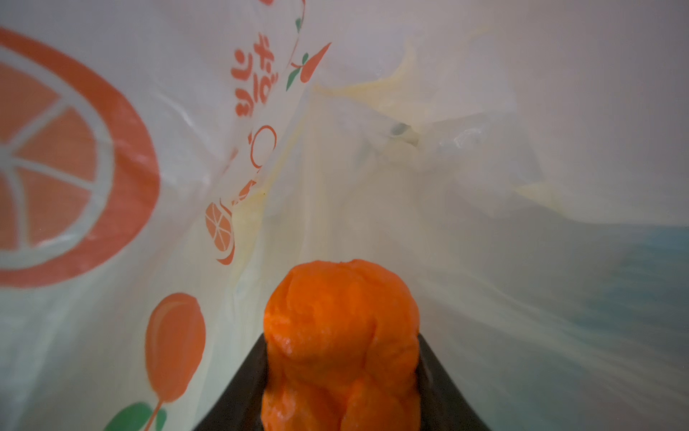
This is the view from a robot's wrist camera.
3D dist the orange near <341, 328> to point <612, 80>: 31 centimeters
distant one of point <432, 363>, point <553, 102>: point <553, 102>
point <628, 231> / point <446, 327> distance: 15 centimeters
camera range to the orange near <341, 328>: 7 centimeters
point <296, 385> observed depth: 7 centimeters
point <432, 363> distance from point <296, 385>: 4 centimeters
